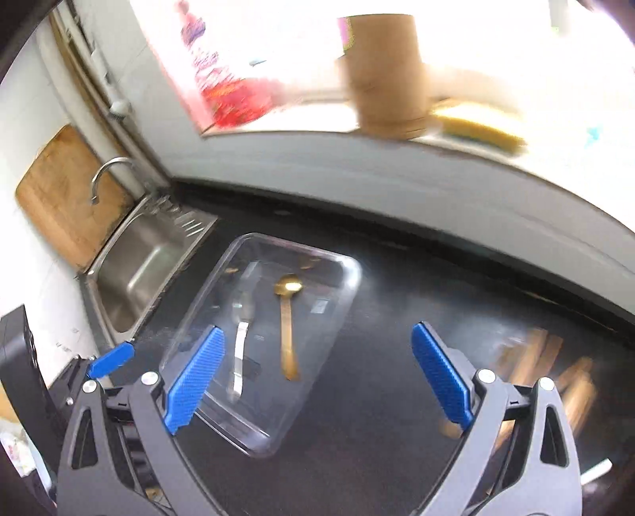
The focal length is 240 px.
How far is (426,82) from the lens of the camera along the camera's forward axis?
0.560 ft

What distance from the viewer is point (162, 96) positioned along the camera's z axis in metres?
0.332

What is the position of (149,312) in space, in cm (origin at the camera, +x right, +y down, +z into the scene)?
(-33.9, 10.4, 39.4)

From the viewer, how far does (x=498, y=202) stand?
0.700ft

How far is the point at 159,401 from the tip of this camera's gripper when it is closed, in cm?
9.0

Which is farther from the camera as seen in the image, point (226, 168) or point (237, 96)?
point (226, 168)

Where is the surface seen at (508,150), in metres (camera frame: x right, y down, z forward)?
(0.192, -0.112, 0.170)

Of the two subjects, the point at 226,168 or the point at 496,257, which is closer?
the point at 496,257

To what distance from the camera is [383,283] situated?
32.7 cm

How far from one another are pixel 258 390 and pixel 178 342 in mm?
139

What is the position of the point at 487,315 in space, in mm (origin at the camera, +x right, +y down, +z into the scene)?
(224, 73, 261)

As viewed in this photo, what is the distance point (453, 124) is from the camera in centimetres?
19.2

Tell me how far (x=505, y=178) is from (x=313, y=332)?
0.966 feet

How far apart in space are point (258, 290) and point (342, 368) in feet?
0.570

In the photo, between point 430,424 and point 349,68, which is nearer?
point 349,68

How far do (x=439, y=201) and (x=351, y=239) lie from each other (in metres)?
0.156

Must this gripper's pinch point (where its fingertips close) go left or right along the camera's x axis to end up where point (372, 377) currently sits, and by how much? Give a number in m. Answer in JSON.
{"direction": "right", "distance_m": 0.063}

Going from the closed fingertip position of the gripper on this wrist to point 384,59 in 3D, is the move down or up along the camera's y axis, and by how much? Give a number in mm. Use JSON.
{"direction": "up", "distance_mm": 212}

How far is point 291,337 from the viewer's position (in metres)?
0.308

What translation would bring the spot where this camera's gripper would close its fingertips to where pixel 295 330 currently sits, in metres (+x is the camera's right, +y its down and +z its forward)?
(-0.033, 0.057, 0.188)

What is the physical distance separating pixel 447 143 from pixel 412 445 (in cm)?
33.3

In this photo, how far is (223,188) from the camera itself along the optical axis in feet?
1.671

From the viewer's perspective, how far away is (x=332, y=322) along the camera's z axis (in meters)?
0.274

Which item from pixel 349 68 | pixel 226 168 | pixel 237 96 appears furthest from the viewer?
pixel 226 168

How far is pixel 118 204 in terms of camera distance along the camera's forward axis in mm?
655

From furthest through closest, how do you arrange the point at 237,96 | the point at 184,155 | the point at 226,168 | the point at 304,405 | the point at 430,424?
the point at 184,155
the point at 226,168
the point at 237,96
the point at 304,405
the point at 430,424

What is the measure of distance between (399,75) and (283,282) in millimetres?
304
